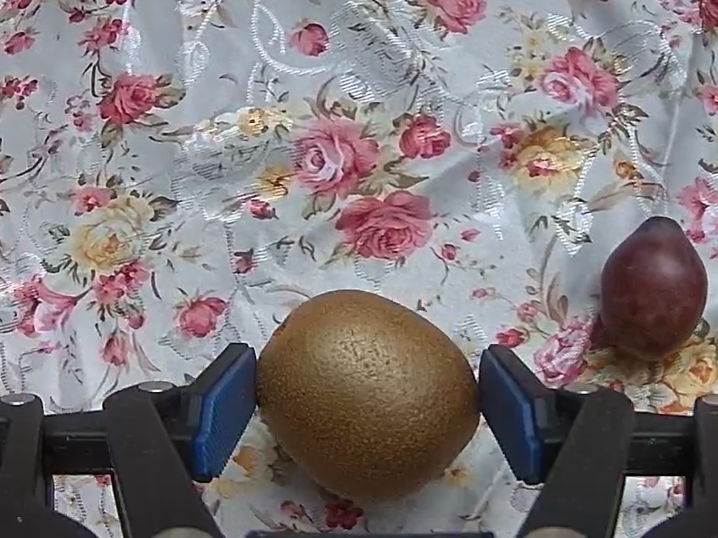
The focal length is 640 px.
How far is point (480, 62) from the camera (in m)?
0.211
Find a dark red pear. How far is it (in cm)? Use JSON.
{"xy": [653, 288], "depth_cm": 16.6}
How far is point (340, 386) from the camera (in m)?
0.130
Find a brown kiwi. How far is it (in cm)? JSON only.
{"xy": [367, 392], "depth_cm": 13.0}
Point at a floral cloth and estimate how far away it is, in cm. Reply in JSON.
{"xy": [367, 40], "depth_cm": 21.2}
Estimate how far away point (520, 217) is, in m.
0.198
